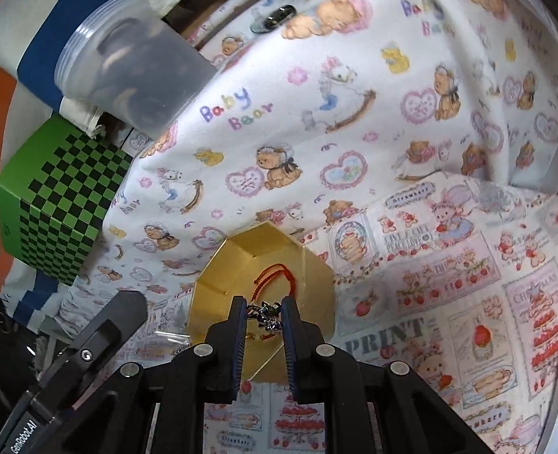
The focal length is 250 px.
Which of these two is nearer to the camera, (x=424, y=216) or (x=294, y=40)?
(x=294, y=40)

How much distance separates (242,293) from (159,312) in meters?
0.18

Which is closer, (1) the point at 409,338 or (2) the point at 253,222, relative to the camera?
(1) the point at 409,338

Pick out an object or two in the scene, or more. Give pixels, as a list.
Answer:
- red cord (272, 274)

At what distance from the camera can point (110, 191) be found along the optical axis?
217 millimetres

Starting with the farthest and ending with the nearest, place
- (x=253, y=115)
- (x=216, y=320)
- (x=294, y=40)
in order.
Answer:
(x=216, y=320), (x=253, y=115), (x=294, y=40)

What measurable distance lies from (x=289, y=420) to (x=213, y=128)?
19.6 centimetres

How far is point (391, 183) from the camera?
174 millimetres

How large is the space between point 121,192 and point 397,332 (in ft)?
0.75

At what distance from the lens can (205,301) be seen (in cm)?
21.3

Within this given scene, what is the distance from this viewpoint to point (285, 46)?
98mm

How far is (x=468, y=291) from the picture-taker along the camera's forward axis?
107 millimetres

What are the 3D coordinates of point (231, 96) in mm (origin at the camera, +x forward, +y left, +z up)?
(117, 24, 71)

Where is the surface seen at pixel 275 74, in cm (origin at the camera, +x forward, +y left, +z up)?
(10.8, 0.0, 7.8)

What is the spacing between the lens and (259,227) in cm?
20.0

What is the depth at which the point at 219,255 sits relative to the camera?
216 millimetres

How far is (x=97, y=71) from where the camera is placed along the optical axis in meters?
0.10

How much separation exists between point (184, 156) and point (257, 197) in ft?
0.21
